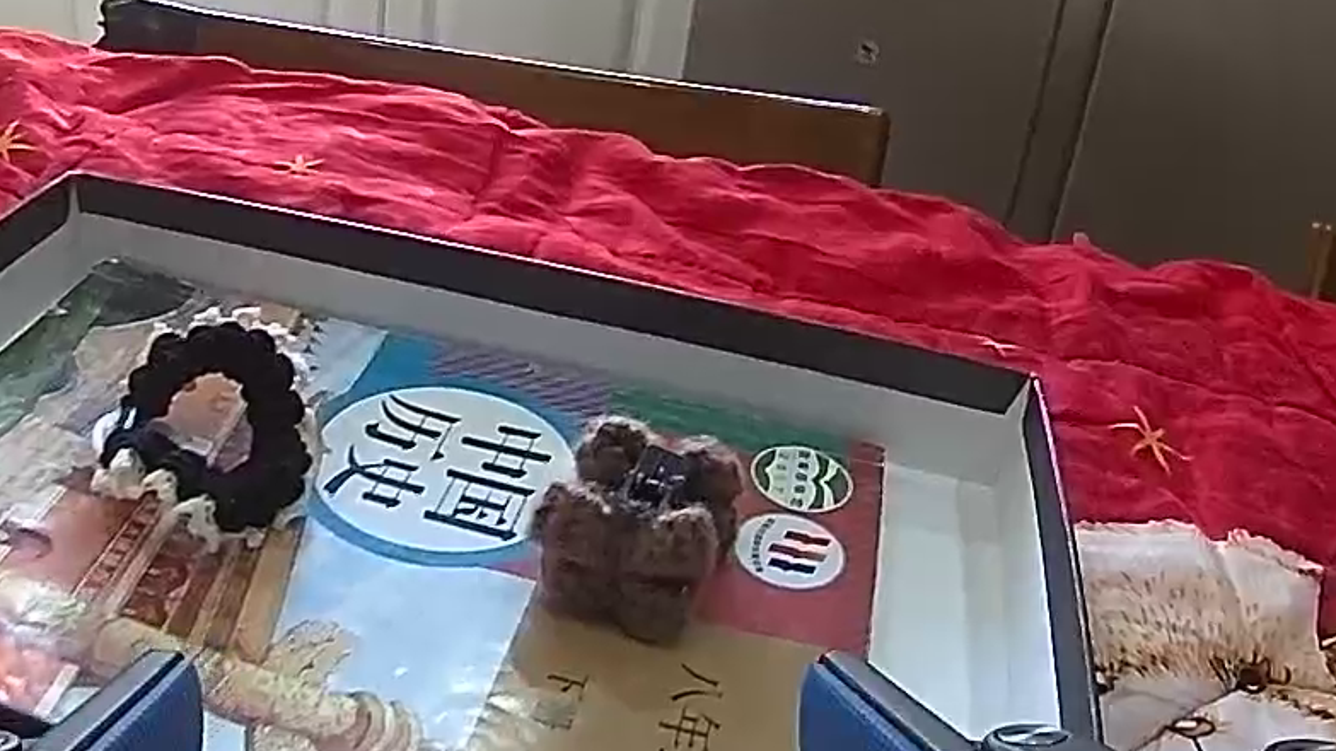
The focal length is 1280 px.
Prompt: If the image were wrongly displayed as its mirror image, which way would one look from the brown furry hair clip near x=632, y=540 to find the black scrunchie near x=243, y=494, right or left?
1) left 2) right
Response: 2) right

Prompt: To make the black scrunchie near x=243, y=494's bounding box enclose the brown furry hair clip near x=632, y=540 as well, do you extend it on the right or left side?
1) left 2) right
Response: 2) right

